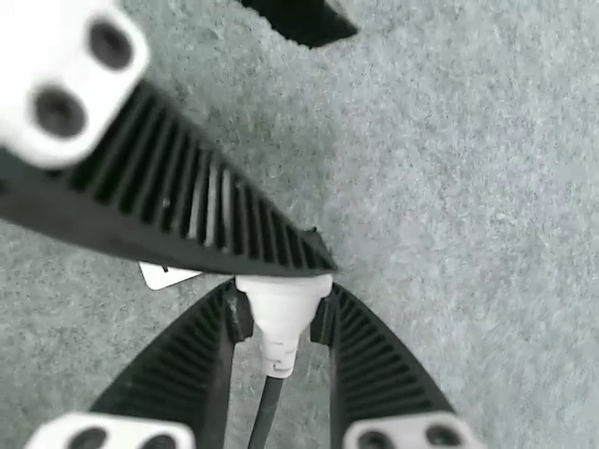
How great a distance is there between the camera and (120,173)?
5.7 cm

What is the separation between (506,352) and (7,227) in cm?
29.9

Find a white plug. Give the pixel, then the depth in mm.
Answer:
(278,326), 116 mm

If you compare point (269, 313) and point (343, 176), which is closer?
point (269, 313)

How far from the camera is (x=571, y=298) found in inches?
12.34

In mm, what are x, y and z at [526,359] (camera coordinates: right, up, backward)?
(153, -95, -300)

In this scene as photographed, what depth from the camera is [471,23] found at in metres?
0.258

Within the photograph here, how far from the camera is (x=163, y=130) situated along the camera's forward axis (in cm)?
6.2

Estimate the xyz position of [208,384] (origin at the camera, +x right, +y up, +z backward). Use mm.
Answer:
(-21, -33, -88)

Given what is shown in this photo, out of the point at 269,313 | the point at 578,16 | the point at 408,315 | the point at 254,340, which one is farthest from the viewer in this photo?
the point at 578,16

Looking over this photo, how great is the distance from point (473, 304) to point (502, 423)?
9.2 centimetres

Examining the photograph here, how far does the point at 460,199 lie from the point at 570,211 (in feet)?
0.336

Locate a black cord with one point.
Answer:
(265, 415)

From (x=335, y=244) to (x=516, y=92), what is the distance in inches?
6.33

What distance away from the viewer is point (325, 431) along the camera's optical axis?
0.241 metres

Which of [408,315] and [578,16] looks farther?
[578,16]

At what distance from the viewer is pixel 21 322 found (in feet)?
0.593

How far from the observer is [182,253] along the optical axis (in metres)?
0.064

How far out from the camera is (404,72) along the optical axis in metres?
0.242
